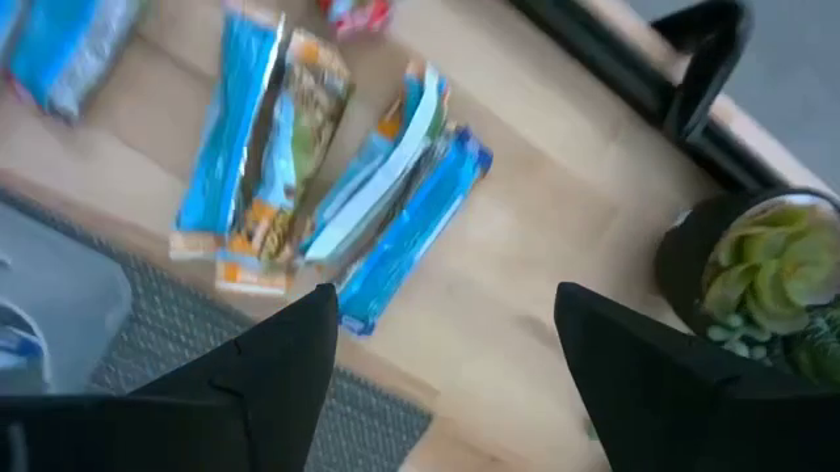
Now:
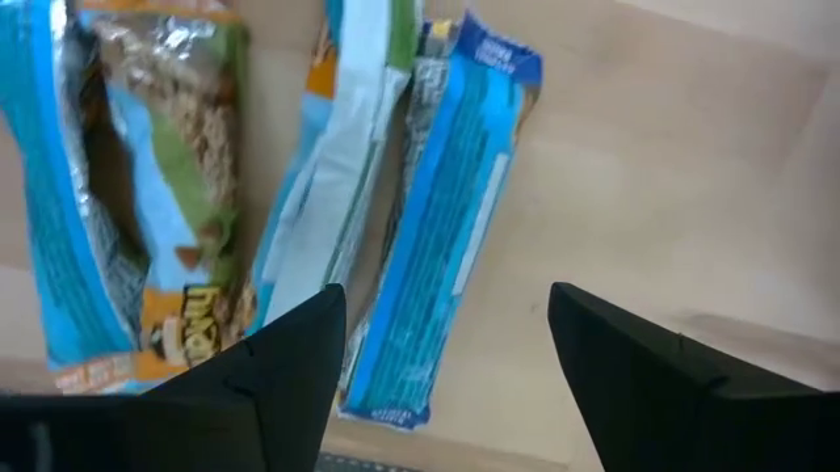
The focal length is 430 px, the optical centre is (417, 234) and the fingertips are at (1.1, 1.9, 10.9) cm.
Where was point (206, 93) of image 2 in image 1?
[328, 113]
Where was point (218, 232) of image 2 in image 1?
[305, 185]
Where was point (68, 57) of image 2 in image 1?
[272, 72]
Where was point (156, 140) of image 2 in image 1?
[295, 126]
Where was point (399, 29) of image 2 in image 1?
[437, 120]
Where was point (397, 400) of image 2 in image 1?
[360, 314]
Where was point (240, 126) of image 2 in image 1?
[334, 135]
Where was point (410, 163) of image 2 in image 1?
[415, 183]
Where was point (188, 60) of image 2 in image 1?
[326, 94]
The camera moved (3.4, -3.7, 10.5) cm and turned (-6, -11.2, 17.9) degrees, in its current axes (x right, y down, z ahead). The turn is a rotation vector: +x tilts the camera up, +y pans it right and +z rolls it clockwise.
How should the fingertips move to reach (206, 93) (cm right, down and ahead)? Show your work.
Same point in image 1: (328, 113)
Lens distortion: small
Without the rotation = (328, 113) rotated by (6, 11.2, -17.9) degrees = (371, 89)
Shift in x = 371 - 206 = 165 px
Pixels from centre = 371 - 417 = -46 px
Depth = (focal length · move right - pixels from centre · move ahead) / shift = (430 · 3.4 - (-46) · 10.5) / 165 = (1462 - (-483)) / 165 = 1945 / 165 = 11.8 cm
Right of the camera = (x - centre x) · depth / focal length = (206 - 417) · 11.8 / 430 = -5.8 cm
Down from the camera = (y - centre y) · depth / focal length = (93 - 234) · 11.8 / 430 = -3.9 cm
From the fingertips = (right, down, depth) - fingertips = (-5.8, -3.9, 11.8) - (1.1, 1.9, 10.9) = (-6.9, -5.8, 0.9) cm
Between the fingers? no
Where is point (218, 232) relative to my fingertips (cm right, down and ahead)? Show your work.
Same point in image 1: (305, 185)
Lens distortion: small
Without the rotation = (305, 185) rotated by (6, 11.2, -17.9) degrees = (373, 165)
Shift in x = 373 - 218 = 155 px
Pixels from centre = 373 - 417 = -44 px
Depth = (focal length · move right - pixels from centre · move ahead) / shift = (430 · 3.4 - (-44) · 10.5) / 155 = (1462 - (-462)) / 155 = 1924 / 155 = 12.4 cm
Right of the camera = (x - centre x) · depth / focal length = (218 - 417) · 12.4 / 430 = -5.7 cm
Down from the camera = (y - centre y) · depth / focal length = (232 - 234) · 12.4 / 430 = -0.1 cm
From the fingertips = (right, down, depth) - fingertips = (-5.7, -0.1, 12.4) - (1.1, 1.9, 10.9) = (-6.8, -2.0, 1.5) cm
Between the fingers? no
